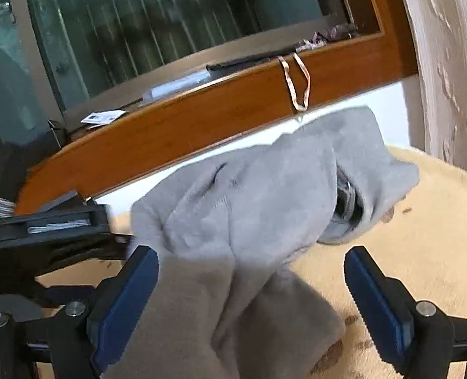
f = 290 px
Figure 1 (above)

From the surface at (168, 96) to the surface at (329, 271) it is 39.9 cm.
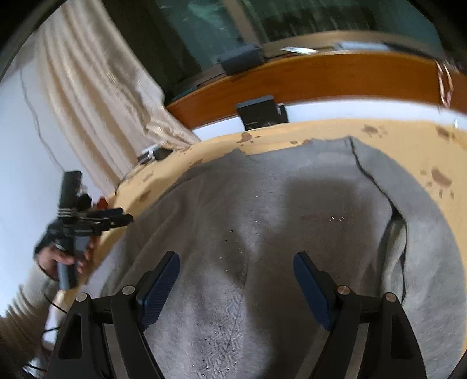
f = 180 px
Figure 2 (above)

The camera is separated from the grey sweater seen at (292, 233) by 17.5 cm.
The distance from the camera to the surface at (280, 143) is 33.7 cm.
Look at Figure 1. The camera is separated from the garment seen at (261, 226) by 23.6 cm.
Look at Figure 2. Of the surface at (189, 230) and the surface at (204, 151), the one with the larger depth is the surface at (204, 151).
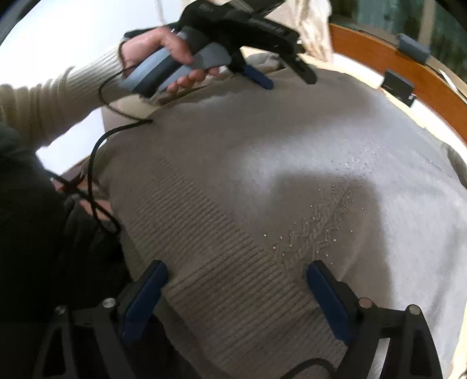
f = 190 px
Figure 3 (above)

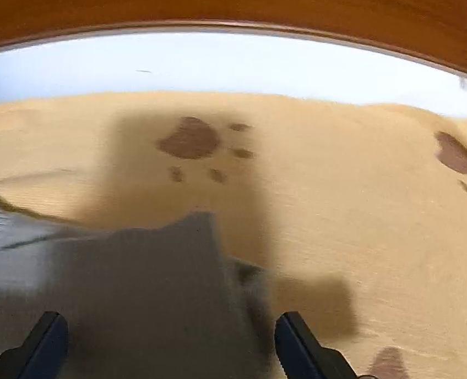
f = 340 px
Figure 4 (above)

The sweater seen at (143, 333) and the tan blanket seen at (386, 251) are 12.8 cm apart.
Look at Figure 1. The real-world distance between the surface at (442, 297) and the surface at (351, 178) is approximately 13.3 cm.
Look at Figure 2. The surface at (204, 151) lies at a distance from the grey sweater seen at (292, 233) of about 36.8 cm.
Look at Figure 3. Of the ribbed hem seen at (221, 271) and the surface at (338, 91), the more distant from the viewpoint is the surface at (338, 91).
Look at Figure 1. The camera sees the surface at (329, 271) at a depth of 24.2 cm.
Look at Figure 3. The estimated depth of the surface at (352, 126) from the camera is 24.1 cm.
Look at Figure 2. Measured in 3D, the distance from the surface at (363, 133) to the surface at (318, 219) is 24.0 cm.
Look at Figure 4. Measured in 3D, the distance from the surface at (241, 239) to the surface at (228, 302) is 4.6 cm.
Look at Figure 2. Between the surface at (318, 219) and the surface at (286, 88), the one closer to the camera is the surface at (318, 219).
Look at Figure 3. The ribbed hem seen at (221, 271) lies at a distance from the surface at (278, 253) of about 3.9 cm.
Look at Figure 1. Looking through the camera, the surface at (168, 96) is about 49.1 cm away.
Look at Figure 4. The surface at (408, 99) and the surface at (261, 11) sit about 14.4 cm from each other.
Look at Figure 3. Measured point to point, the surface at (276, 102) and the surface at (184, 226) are 22.1 cm apart.
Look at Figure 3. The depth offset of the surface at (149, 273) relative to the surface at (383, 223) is -4.7 cm.
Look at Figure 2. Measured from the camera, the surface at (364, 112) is 29.4 cm away.
